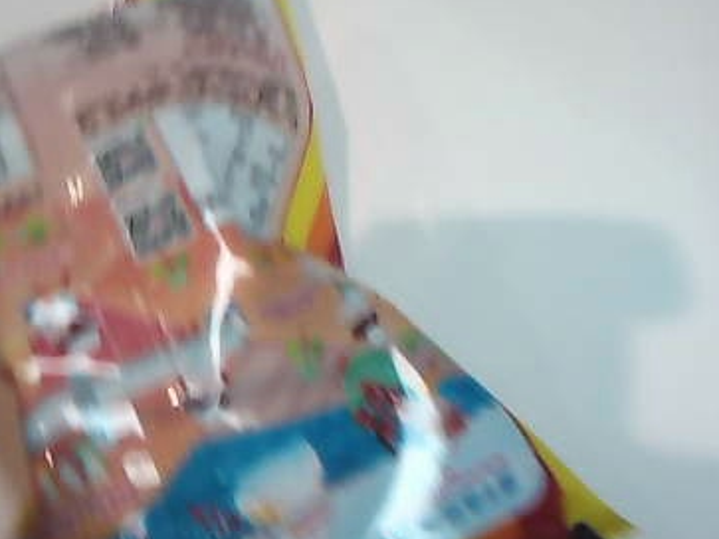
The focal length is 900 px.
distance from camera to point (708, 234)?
23.9 cm
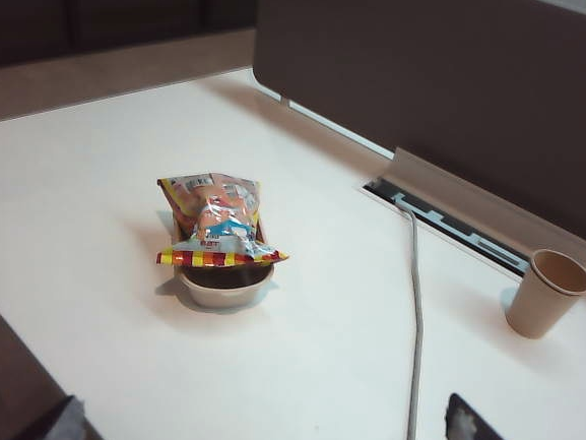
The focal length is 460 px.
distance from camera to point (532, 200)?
76.6 cm
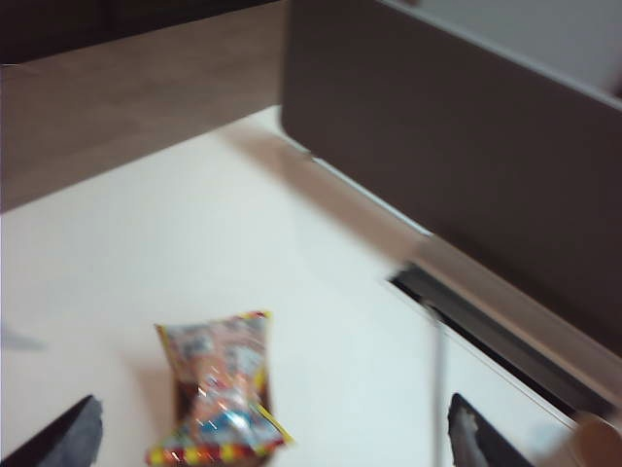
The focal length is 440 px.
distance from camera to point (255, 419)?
46.5 cm
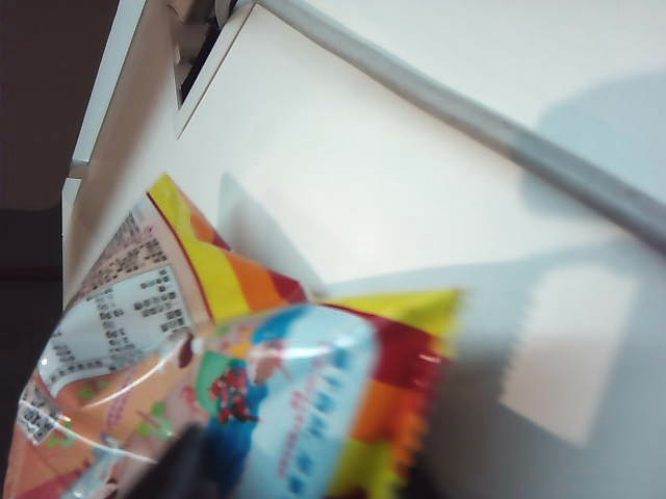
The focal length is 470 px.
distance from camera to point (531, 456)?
10.6 cm
